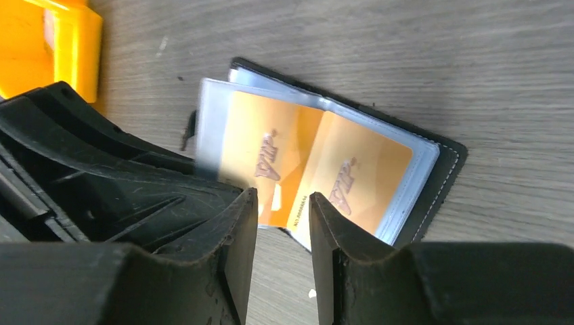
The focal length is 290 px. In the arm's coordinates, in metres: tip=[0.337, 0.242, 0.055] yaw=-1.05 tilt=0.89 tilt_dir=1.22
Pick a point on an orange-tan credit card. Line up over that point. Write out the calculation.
Orange-tan credit card: pixel (359, 182)
Going straight down, the gripper lands at: (323, 179)
Error right in the image ≈ 0.023 m
Error up in the image ≈ 0.003 m
Image right, in the arm's axes = (cos(yaw), sin(yaw)) = (cos(-1.05), sin(-1.05)) = (0.498, -0.867)
Image up, in the arm's axes = (-sin(yaw), cos(yaw)) = (0.867, 0.498)
Move = error right * image right + error up * image up = 0.023 * (0.498, -0.867) + 0.003 * (0.867, 0.498) = (0.014, -0.018) m
New position = tip + move = (0.337, 0.242) + (0.014, -0.018) = (0.351, 0.224) m
Length of the move = sqrt(0.014^2 + (-0.018)^2) = 0.023 m
Already lined up (within 0.02 m)? 0.023 >= 0.02, so no
